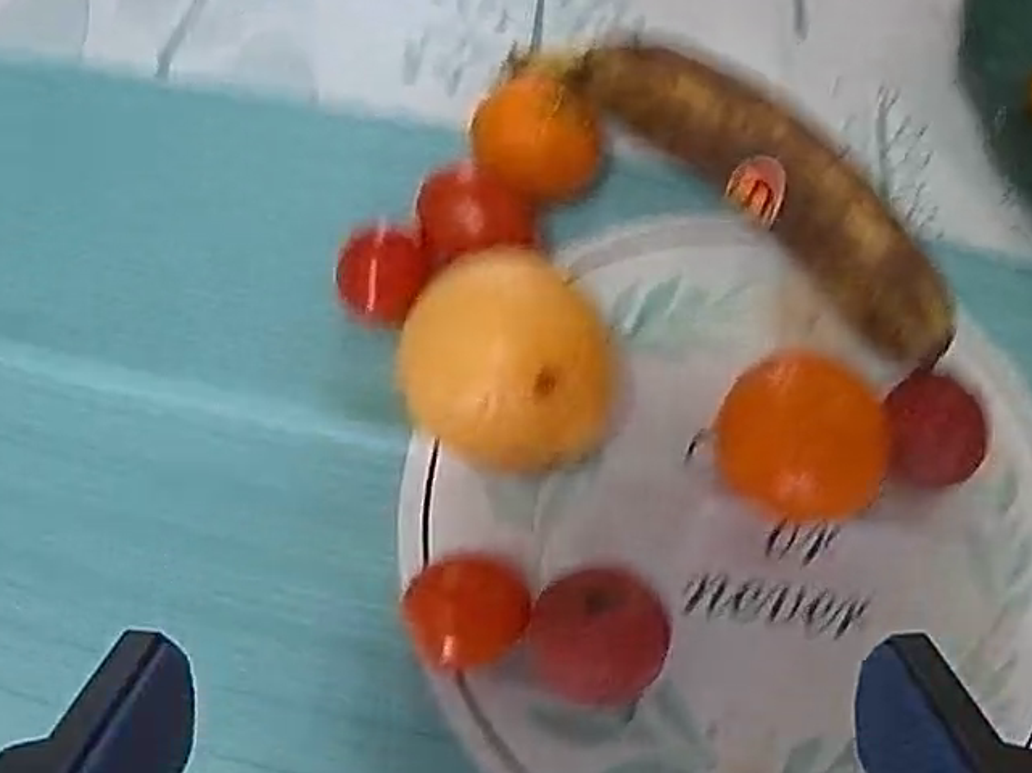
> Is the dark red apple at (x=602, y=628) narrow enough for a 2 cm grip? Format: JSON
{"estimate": false}
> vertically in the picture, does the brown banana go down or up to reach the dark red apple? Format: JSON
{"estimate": "down"}
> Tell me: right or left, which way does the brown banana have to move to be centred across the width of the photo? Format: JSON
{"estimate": "left"}
